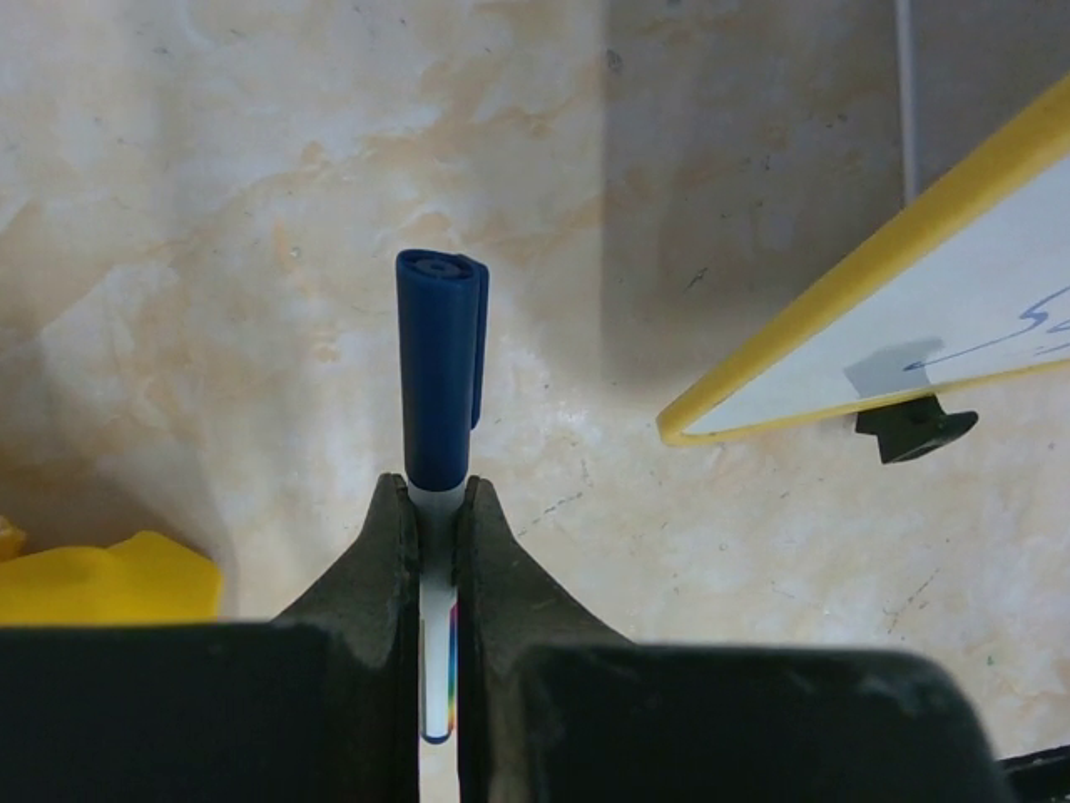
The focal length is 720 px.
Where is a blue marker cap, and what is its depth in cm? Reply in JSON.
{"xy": [443, 280], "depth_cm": 9.8}
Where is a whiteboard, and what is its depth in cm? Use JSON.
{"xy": [985, 291], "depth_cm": 13.1}
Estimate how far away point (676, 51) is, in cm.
20.2
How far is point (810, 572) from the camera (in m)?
0.270
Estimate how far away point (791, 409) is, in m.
0.195
